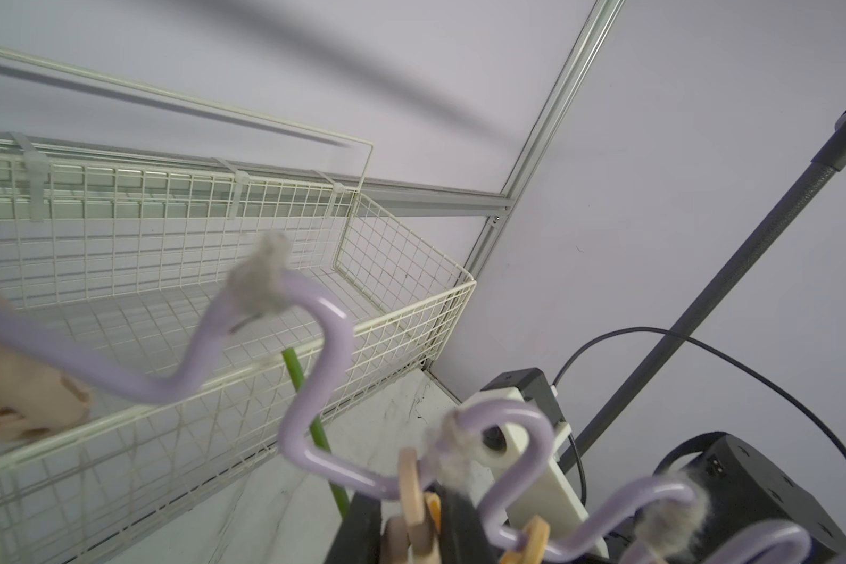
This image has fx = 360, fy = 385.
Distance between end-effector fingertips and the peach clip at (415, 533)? approx. 1.9 cm
